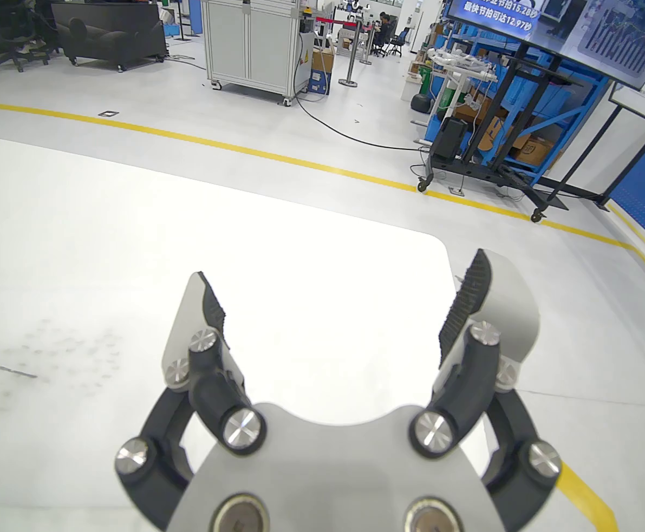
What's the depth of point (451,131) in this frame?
That's 185.6 centimetres.
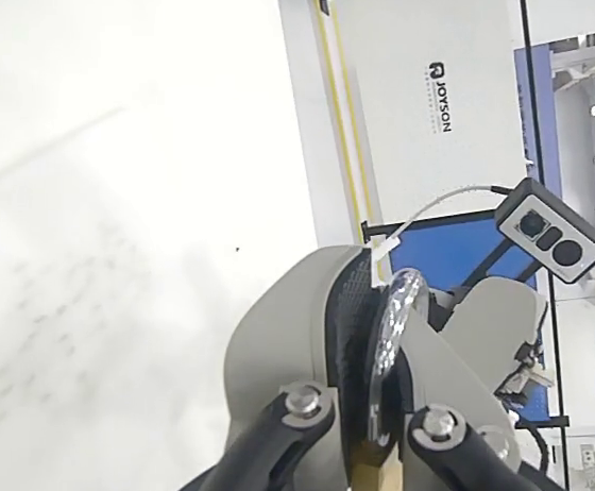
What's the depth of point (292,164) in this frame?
That's 67.0 centimetres.
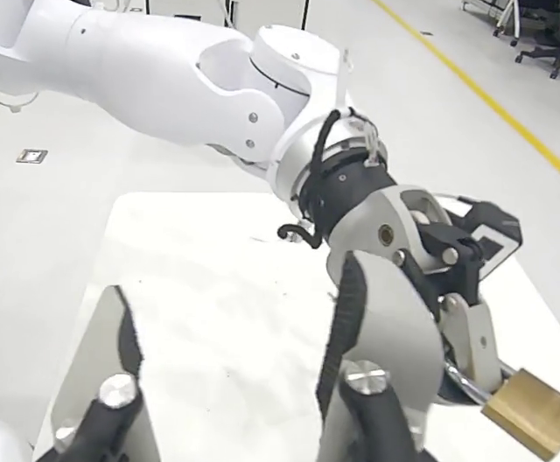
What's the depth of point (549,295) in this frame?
That's 171.2 centimetres.
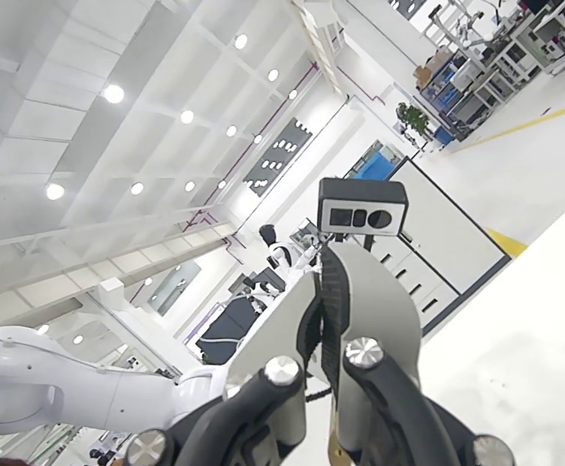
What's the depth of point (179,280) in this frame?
That's 638.8 centimetres.
